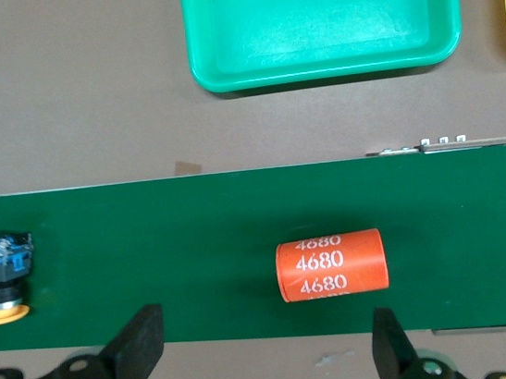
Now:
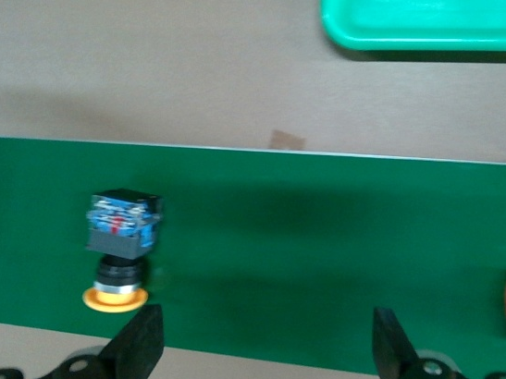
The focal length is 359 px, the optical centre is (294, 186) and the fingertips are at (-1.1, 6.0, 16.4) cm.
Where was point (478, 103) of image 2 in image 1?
[325, 117]
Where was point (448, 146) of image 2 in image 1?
[309, 153]
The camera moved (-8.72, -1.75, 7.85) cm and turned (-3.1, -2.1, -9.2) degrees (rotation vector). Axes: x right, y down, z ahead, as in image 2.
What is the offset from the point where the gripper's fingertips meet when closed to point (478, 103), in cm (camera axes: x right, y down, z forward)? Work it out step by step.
Match in image 1: (325, 117)
Lens distortion: small
With the camera's turn undone = (325, 117) rotated by (3.1, 2.1, 9.2) degrees = (351, 103)
Shift in x = 351 - 478 = -127 px
Pixels from centre = 351 - 294 = 57 px
Depth = (focal length × move right - pixels from centre × move ahead) / shift = (359 × (-8.72) - 57 × 7.85) / (-127) = (-3130.48 - 447.45) / (-127) = -3577.93 / (-127) = 28.2 cm
Right of the camera = (x - centre x) × depth / focal length = (478 - 294) × 28.2 / 359 = 14.5 cm
Down from the camera = (y - centre y) × depth / focal length = (103 - 186) × 28.2 / 359 = -6.5 cm
Offset = (right, down, depth) - fingertips = (14.5, -6.5, 28.2) - (-1.1, 6.0, 16.4) = (15.6, -12.5, 11.8) cm
Between the fingers? no
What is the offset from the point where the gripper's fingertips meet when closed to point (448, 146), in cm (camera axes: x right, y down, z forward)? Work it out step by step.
Match in image 1: (309, 153)
Lens distortion: small
With the camera's turn undone = (309, 153) rotated by (3.1, 2.1, 9.2) degrees = (329, 137)
Shift in x = 329 - 448 = -119 px
Pixels from centre = 329 - 294 = 35 px
Depth = (focal length × move right - pixels from centre × move ahead) / shift = (359 × (-8.72) - 35 × 7.85) / (-119) = (-3130.48 - 274.75) / (-119) = -3405.23 / (-119) = 28.6 cm
Right of the camera = (x - centre x) × depth / focal length = (448 - 294) × 28.6 / 359 = 12.3 cm
Down from the camera = (y - centre y) × depth / focal length = (146 - 186) × 28.6 / 359 = -3.2 cm
Offset = (right, down, depth) - fingertips = (12.3, -3.2, 28.6) - (-1.1, 6.0, 16.4) = (13.4, -9.2, 12.2) cm
Between the fingers? no
